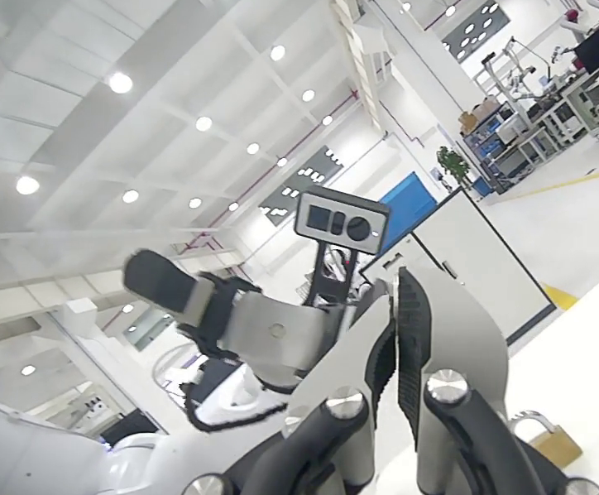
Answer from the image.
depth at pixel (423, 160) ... 607.4 cm
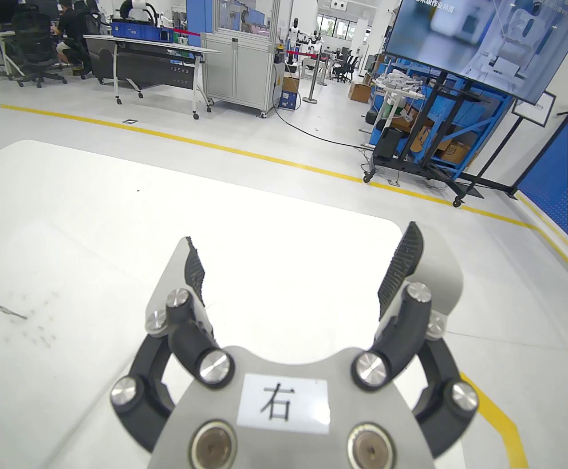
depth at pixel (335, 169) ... 229.7 cm
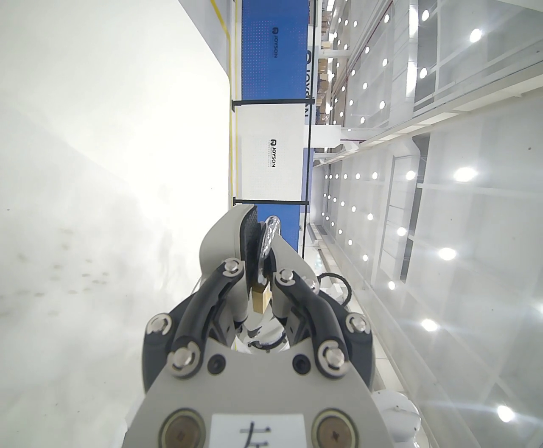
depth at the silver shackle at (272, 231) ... 12.2 cm
